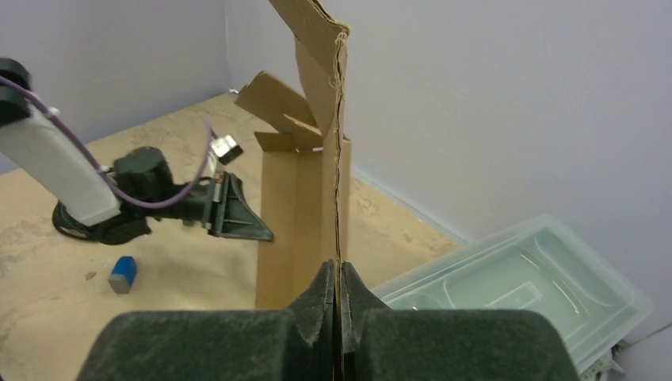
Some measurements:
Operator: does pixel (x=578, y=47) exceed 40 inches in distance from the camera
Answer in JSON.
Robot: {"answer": false}
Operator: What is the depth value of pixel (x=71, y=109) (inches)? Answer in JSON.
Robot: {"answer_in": 30.0}
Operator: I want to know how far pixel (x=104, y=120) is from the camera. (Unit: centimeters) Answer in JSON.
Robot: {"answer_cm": 83.1}
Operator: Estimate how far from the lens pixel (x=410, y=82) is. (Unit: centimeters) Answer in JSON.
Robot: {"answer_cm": 70.6}
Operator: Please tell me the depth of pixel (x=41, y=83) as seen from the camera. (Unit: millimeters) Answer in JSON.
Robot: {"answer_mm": 690}
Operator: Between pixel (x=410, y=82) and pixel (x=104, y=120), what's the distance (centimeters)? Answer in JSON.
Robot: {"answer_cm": 73.3}
